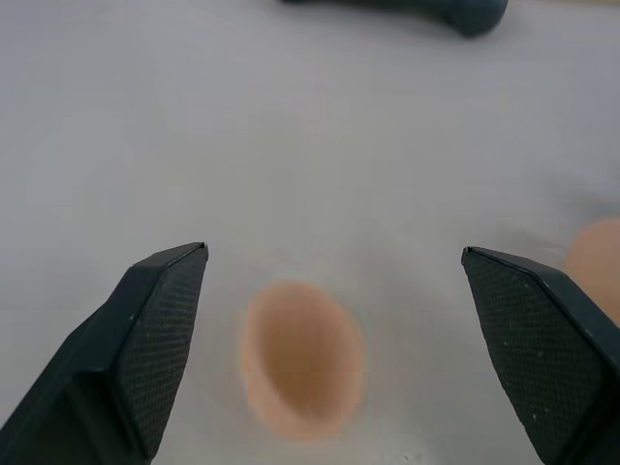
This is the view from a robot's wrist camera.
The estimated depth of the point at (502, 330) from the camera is 3.3 inches.
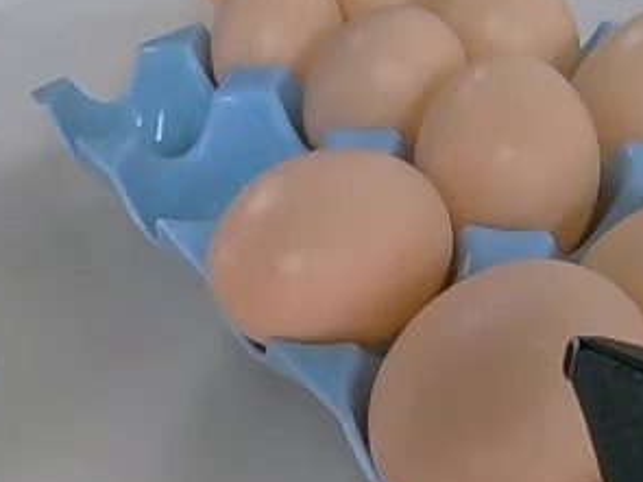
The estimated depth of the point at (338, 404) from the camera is 5.6 inches.
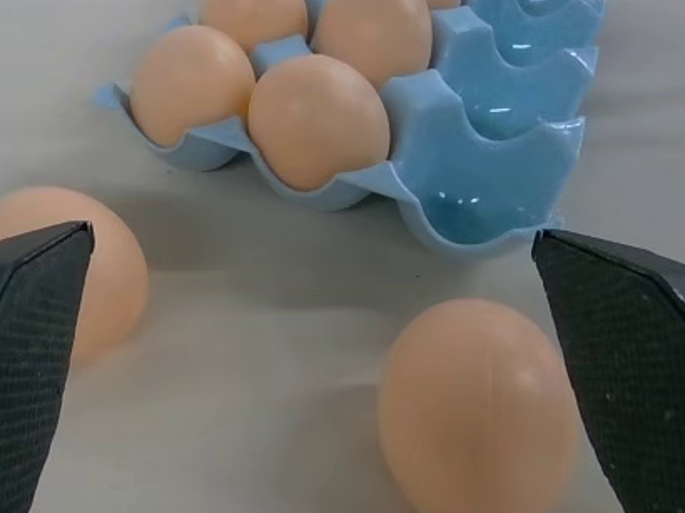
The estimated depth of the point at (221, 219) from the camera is 8.1 inches.
